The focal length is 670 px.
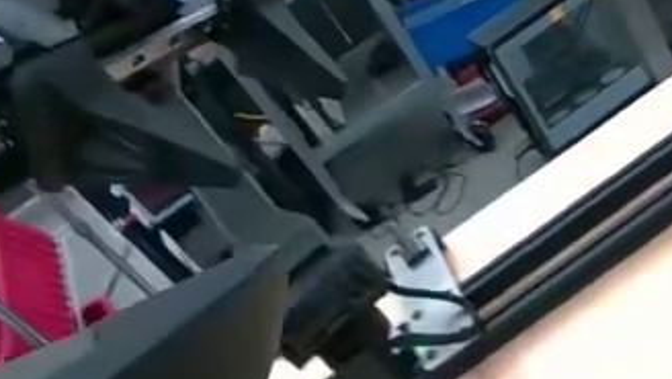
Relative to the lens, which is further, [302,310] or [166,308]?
[302,310]

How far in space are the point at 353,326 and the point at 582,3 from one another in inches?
74.48

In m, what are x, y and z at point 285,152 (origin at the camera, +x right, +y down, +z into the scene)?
(-0.189, -0.152, 2.786)

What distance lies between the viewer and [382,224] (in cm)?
274.4

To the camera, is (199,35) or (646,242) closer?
(199,35)

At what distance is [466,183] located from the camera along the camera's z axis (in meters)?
2.545

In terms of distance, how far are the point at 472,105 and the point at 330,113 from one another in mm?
693

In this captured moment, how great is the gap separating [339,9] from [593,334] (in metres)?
2.886

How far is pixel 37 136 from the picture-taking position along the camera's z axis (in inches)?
10.33

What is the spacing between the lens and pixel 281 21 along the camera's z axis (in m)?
0.318

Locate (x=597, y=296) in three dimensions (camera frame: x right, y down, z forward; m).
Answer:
(0.192, 0.079, 0.468)

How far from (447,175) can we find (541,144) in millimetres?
555

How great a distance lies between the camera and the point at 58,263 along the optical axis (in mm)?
1833

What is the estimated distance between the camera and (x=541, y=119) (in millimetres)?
2156

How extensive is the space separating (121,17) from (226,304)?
9.41 inches

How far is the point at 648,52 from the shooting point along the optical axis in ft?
7.331

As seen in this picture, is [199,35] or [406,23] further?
[406,23]

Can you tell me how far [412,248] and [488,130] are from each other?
214.3 cm

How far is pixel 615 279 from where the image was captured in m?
0.468

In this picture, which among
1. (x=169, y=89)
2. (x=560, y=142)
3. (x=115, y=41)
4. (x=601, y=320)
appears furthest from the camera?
(x=560, y=142)

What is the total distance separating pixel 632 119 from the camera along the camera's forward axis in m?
0.606

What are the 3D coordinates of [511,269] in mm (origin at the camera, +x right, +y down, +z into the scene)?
(143, 66, 531)

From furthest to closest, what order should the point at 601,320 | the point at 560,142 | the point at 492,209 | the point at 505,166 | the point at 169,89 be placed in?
the point at 505,166
the point at 560,142
the point at 492,209
the point at 601,320
the point at 169,89
